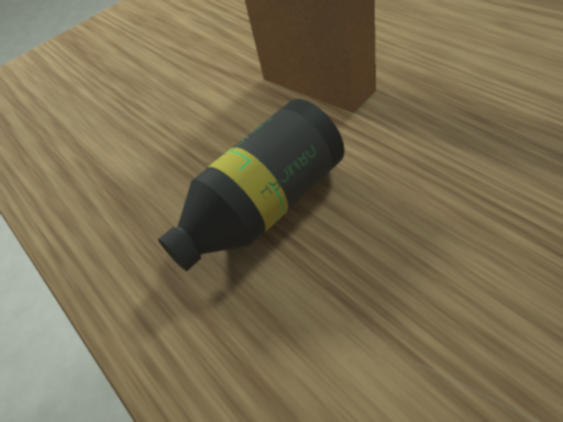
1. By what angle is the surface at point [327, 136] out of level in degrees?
around 56 degrees
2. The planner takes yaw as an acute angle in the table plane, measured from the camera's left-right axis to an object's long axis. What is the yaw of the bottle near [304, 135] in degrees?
around 46 degrees
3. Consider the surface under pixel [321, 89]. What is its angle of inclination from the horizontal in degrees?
around 90 degrees
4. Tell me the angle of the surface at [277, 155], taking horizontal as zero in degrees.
around 31 degrees
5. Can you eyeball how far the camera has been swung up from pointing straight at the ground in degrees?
around 40 degrees
